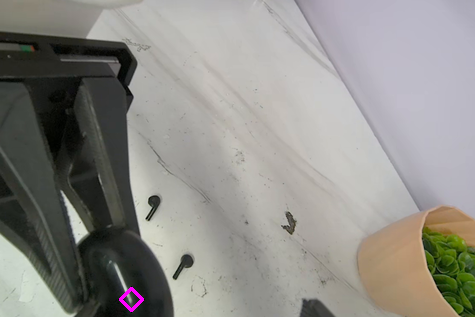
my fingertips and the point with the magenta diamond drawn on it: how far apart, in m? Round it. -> 0.02
